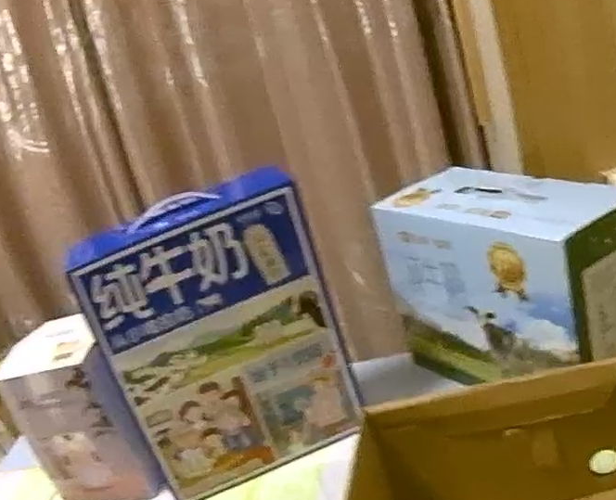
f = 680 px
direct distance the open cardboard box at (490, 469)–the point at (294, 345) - 9.2 inches
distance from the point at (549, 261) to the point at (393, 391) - 11.3 inches
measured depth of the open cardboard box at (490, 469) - 20.2 inches
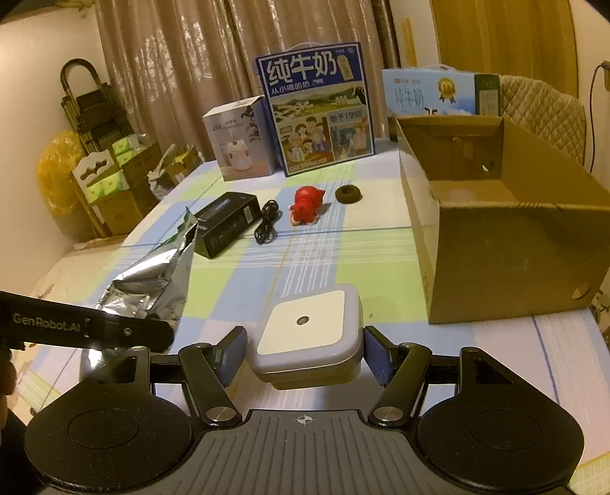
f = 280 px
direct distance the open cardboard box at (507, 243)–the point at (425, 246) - 3.4 inches
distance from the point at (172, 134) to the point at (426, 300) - 75.6 inches
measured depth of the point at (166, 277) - 6.7 inches
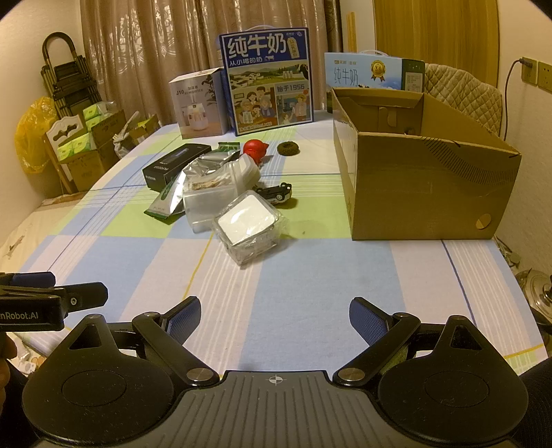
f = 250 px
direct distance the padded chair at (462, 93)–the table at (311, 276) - 32.7 inches
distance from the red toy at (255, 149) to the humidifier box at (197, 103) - 11.2 inches
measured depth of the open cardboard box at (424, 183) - 9.1 inches
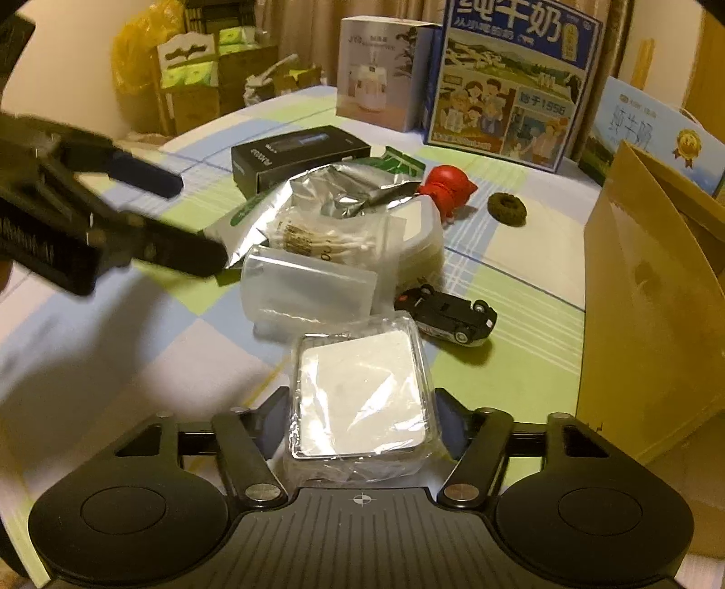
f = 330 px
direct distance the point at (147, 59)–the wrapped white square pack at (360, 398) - 64.7 inches
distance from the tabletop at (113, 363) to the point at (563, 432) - 9.2 inches
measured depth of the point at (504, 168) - 16.5 inches
